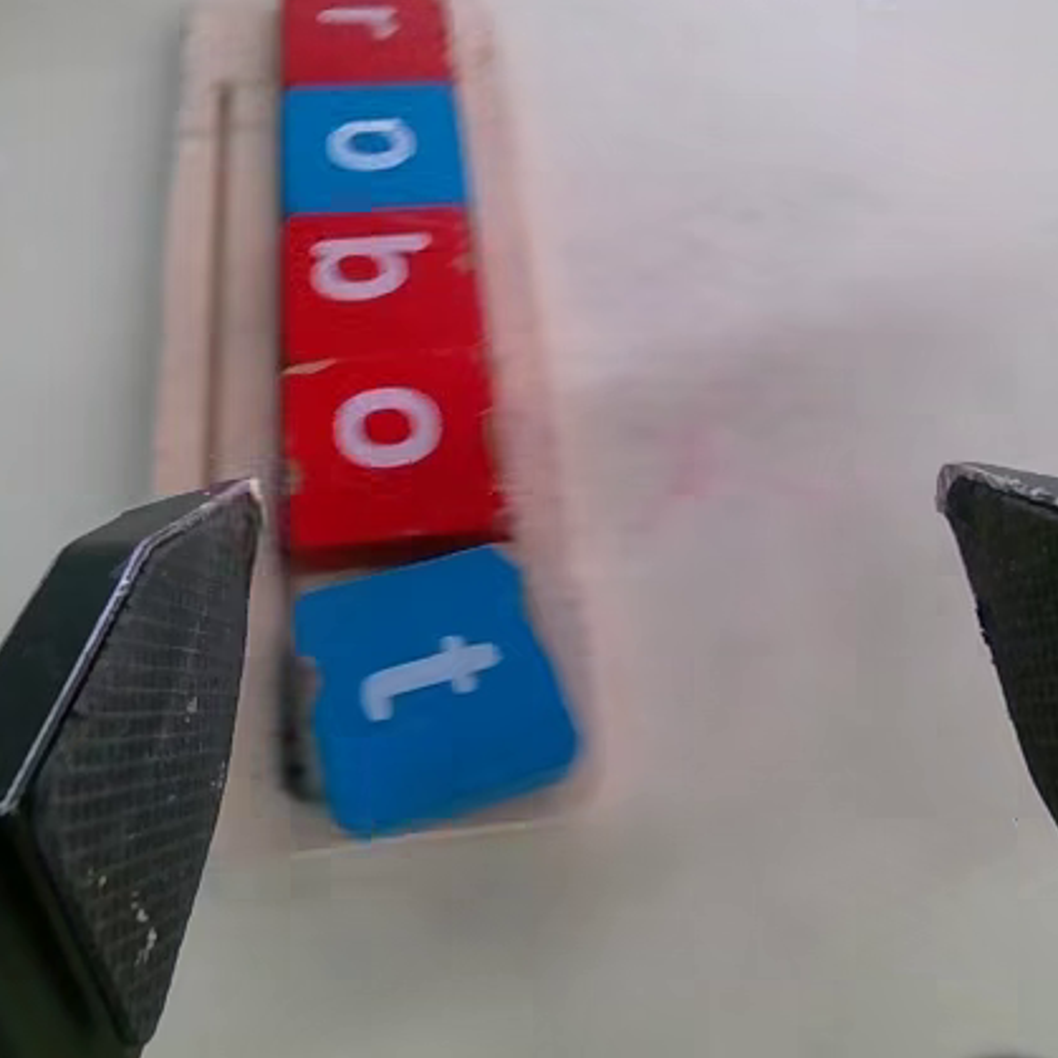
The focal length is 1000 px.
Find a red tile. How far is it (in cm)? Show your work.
Location: (349, 31)
Opposite edges: (280, 35), (446, 29)
Apparent size = sqrt((446 - 280)**2 + (35 - 29)**2) = 166 px
Actual size ~ 3.3 cm
Depth = focal length * actual size / apparent size = 1000 * 3.3 / 166 = 19.9 cm
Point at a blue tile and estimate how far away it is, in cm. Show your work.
Location: (440, 708)
Opposite edges: (399, 568), (463, 812)
Apparent size = sqrt((463 - 399)**2 + (812 - 568)**2) = 252 px
Actual size ~ 3.3 cm
Depth = focal length * actual size / apparent size = 1000 * 3.3 / 252 = 13.1 cm
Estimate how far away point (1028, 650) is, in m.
0.09
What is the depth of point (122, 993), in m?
0.07
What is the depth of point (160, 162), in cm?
18.7
